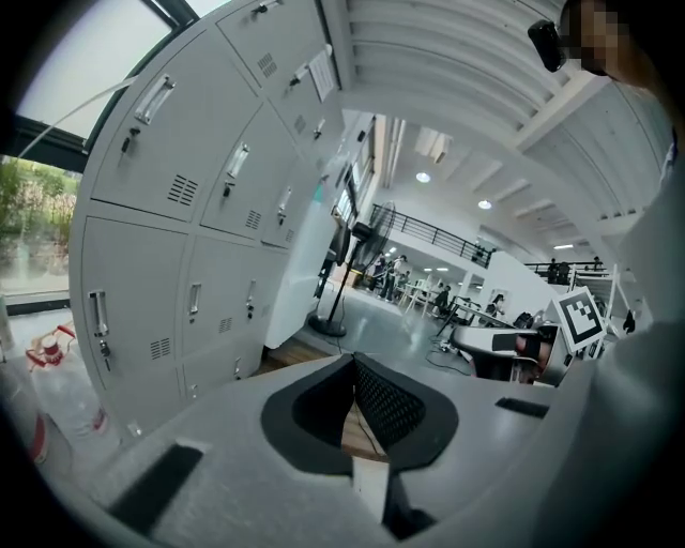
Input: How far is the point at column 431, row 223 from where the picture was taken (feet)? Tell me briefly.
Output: The depth is 18.5 ft.
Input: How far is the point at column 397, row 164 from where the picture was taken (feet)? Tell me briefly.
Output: The depth is 17.0 ft.
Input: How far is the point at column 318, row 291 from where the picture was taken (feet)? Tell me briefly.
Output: The depth is 7.1 ft.
